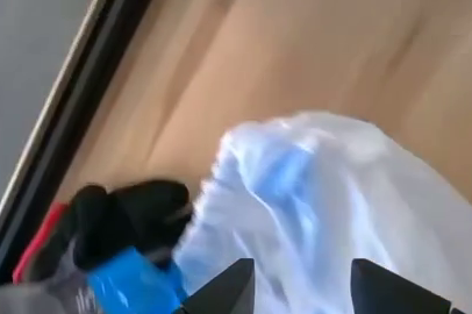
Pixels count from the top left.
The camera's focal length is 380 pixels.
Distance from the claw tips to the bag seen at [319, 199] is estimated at 0.052 m.
